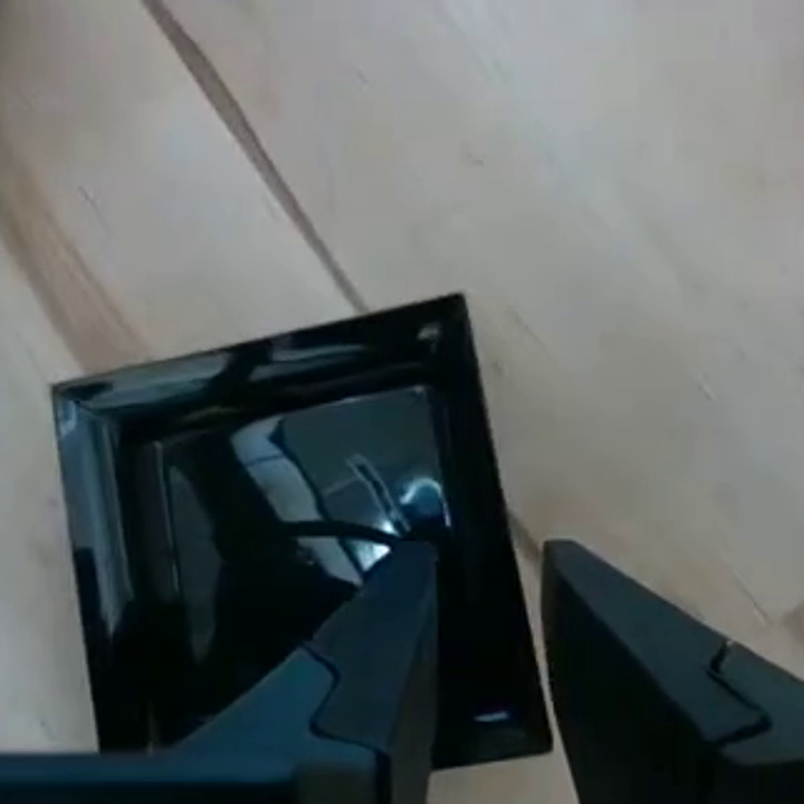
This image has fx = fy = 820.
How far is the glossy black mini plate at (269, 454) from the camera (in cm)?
11.7
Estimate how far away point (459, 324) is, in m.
0.112
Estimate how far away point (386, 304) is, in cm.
13.3
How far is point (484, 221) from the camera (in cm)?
13.2
